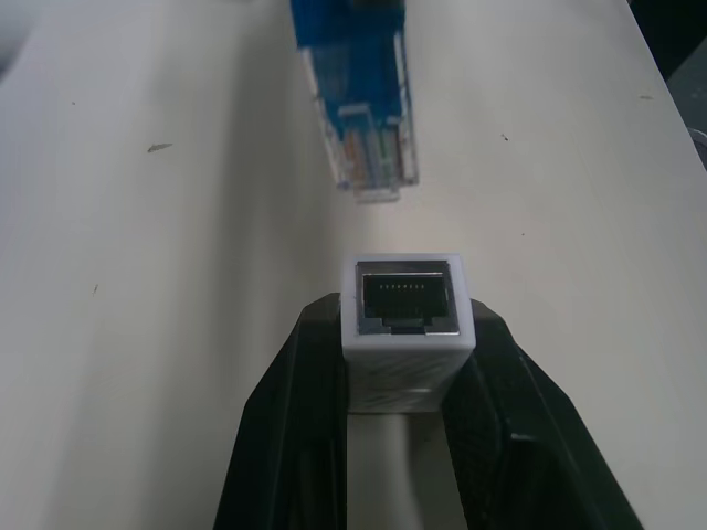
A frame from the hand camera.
The white coupler @ (405, 332) lies at a distance from the spot at pixel (482, 154) of about 8.5 centimeters.
Straight-line distance, the spot at pixel (204, 102) to the spot at pixel (202, 290): 7.1 centimeters.
In this photo, of the white coupler @ (405, 332) and the spot at pixel (255, 320), the more distant one is the spot at pixel (255, 320).
In this photo, of the spot at pixel (204, 102) and the spot at pixel (202, 290), the one closer to the camera is the spot at pixel (202, 290).
The spot at pixel (394, 342) has a depth from the camera of 6.9 centimeters.
Between the spot at pixel (136, 467) and the spot at pixel (482, 154), the one that lies farther from the camera is the spot at pixel (482, 154).
Relative to the camera, the spot at pixel (447, 432) sits at a depth of 8.1 centimeters.
